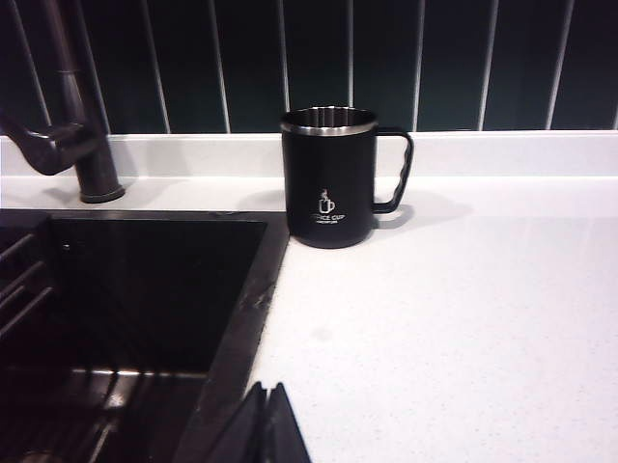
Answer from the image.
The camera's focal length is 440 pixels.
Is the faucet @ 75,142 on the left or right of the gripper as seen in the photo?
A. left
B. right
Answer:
A.
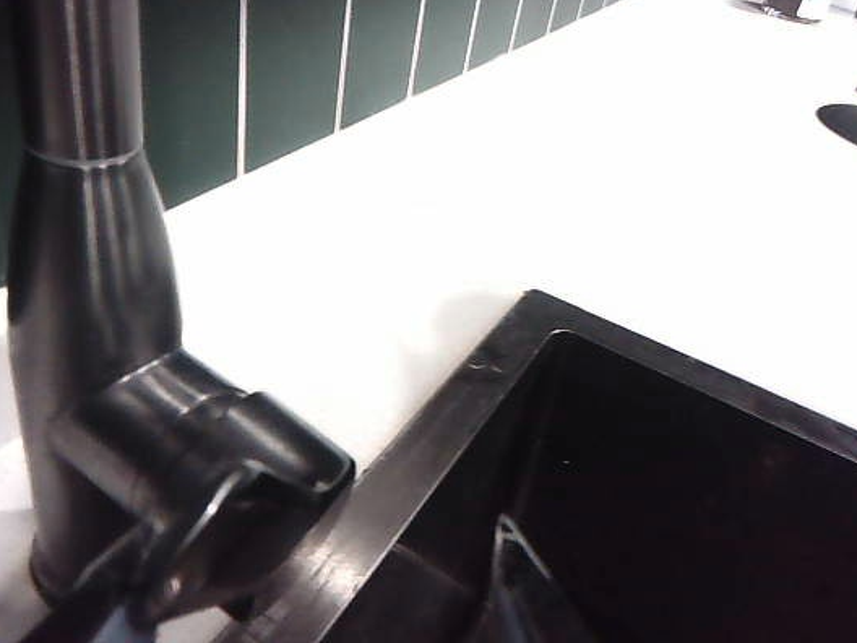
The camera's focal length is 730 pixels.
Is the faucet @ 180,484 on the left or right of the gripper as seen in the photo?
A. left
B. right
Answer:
A.
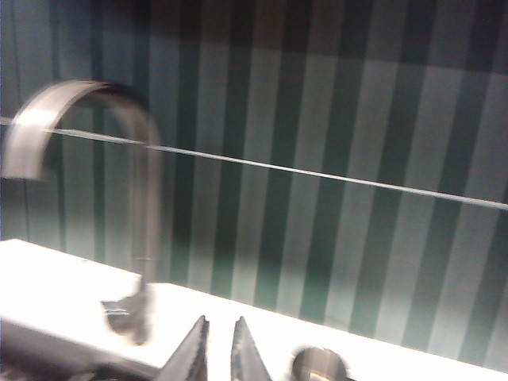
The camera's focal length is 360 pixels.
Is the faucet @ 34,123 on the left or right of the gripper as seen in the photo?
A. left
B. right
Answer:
A.
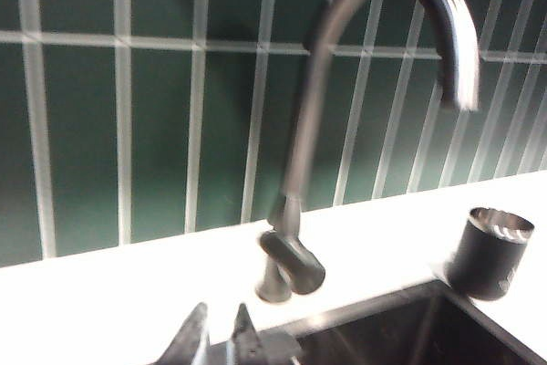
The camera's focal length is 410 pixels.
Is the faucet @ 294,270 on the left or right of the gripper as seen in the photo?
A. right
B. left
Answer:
A.
